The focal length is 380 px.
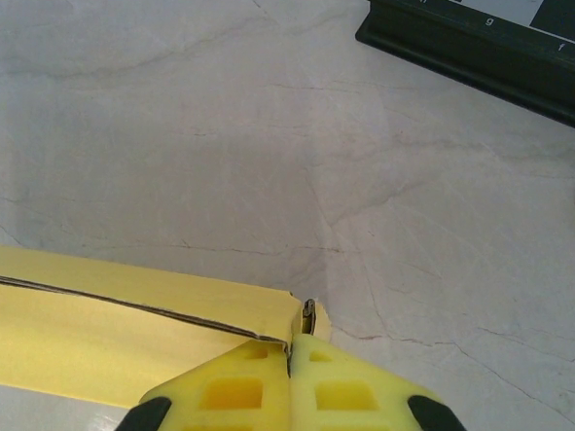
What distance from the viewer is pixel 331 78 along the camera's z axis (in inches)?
10.50

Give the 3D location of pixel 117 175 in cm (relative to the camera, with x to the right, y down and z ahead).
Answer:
(-12.2, -2.9, 27.1)

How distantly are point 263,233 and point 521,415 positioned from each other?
17.2 cm

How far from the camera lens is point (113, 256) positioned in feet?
0.84

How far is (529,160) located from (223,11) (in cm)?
24.3

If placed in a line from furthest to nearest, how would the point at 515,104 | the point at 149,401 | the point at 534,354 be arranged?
the point at 515,104 → the point at 534,354 → the point at 149,401

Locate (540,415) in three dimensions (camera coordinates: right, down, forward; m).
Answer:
(0.131, 0.104, 0.199)

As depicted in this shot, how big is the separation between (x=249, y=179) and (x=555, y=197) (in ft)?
0.61

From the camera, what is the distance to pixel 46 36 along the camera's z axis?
31.5 centimetres

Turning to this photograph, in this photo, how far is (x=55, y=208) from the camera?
27.1 centimetres

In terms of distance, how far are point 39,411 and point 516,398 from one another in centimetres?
27.9

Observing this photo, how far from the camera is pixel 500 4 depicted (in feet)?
0.71

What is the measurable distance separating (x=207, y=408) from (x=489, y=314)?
0.20 meters

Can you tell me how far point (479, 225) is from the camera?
22.8 cm

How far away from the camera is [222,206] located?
0.25 meters

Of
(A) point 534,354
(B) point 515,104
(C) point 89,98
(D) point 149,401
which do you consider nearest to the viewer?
(D) point 149,401

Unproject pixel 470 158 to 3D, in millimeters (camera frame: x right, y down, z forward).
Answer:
(114, -36, 239)

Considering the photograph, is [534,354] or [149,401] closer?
[149,401]

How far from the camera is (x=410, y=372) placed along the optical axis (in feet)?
0.70

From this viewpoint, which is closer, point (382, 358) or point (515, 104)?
point (382, 358)

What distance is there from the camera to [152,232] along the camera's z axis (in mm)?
256

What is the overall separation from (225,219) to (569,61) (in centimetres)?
21.5
